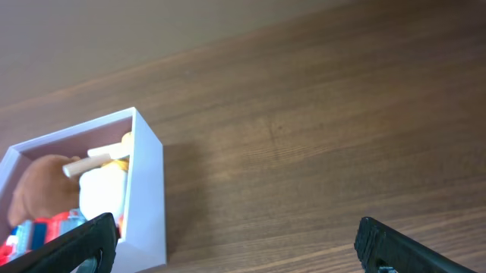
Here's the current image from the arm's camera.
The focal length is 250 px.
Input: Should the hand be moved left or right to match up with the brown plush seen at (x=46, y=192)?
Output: left
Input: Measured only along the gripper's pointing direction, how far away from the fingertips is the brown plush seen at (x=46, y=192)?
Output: 172 millimeters
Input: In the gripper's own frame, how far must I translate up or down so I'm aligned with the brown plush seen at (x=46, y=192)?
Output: 119 millimeters down
